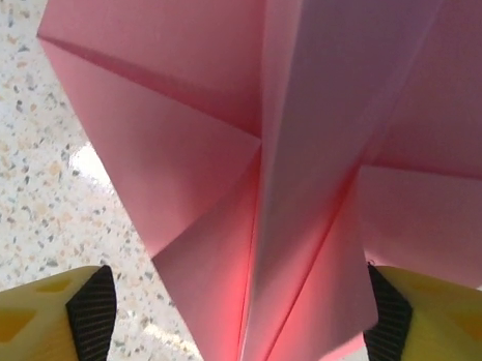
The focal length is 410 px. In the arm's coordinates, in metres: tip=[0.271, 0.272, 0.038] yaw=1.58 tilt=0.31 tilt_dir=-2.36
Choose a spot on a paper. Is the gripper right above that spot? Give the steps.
Paper: pixel (299, 68)
Going straight down, the gripper lands at: (244, 265)
Offset right in the picture ≈ 0.012 m
Offset up in the picture ≈ 0.049 m
Picture right, in the arm's axes = (cos(yaw), sin(yaw)) = (cos(1.58), sin(1.58)) = (-0.009, 1.000)
Picture up, in the arm's axes = (-sin(yaw), cos(yaw)) = (-1.000, -0.009)
Move = offset right * picture right + offset up * picture up = 0.012 * (-0.009, 1.000) + 0.049 * (-1.000, -0.009) = (-0.049, 0.012) m
Goal = tip + move = (0.271, 0.272) + (-0.049, 0.012) = (0.222, 0.284) m
Distance to move = sqrt((-0.049)^2 + 0.012^2) = 0.050 m
Lined up (within 0.02 m)? 0.050 >= 0.02, so no
